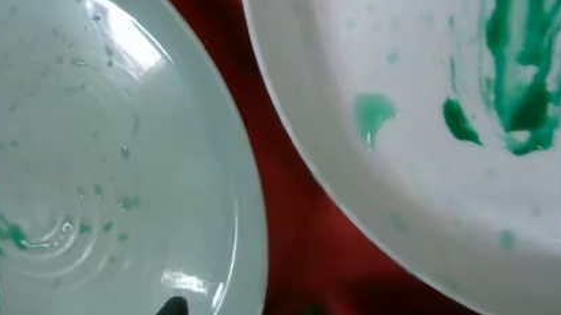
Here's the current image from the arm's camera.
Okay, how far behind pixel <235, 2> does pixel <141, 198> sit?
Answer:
2.0 centimetres
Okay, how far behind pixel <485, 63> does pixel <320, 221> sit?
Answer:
2.3 centimetres
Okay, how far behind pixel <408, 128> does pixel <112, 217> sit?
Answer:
2.6 centimetres
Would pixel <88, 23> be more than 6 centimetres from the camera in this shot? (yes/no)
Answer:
yes
